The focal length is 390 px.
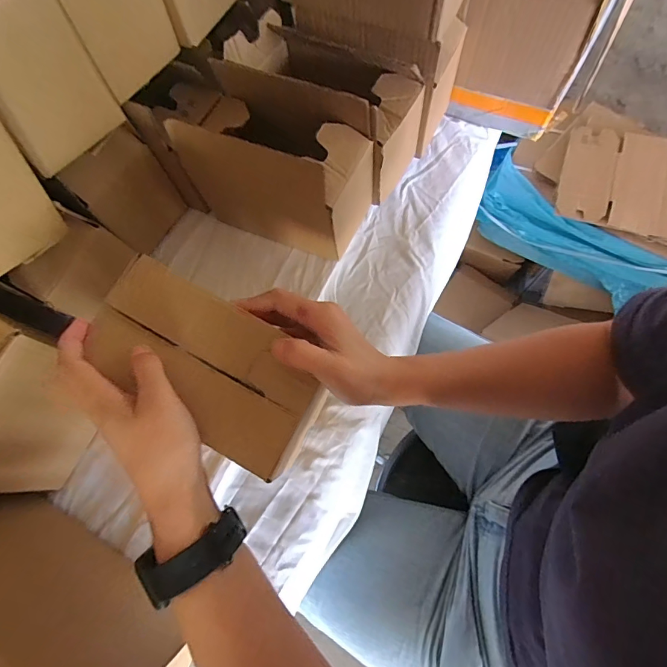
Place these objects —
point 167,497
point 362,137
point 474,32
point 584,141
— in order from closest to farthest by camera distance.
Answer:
point 167,497, point 362,137, point 474,32, point 584,141

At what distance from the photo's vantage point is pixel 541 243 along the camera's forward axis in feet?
2.776

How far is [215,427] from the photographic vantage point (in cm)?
27.9

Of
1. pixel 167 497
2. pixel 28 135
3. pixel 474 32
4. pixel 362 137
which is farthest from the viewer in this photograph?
pixel 474 32

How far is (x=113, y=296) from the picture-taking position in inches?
11.76

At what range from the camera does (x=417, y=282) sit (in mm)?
494

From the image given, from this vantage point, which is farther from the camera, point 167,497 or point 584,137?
point 584,137

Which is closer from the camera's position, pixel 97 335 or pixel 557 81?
pixel 97 335

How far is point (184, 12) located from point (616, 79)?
167.6 centimetres

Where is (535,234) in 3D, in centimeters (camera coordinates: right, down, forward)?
(43.4, -21.1, 83.7)

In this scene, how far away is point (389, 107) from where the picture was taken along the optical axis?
415 mm

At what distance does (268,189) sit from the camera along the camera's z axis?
15.52 inches

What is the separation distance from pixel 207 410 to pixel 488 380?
0.735 ft

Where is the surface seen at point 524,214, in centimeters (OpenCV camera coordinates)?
(40.3, -25.0, 82.5)

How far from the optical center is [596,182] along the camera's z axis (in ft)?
2.494

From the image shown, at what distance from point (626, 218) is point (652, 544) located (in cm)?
77.5

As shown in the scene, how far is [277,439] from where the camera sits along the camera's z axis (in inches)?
10.89

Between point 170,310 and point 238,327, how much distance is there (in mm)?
54

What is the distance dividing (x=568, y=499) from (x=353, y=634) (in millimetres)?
337

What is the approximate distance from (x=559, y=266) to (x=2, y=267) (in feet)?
3.291

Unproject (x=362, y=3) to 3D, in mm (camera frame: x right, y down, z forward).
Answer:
(28, -317, 375)

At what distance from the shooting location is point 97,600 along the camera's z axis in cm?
33.0

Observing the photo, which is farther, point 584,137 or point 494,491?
point 584,137
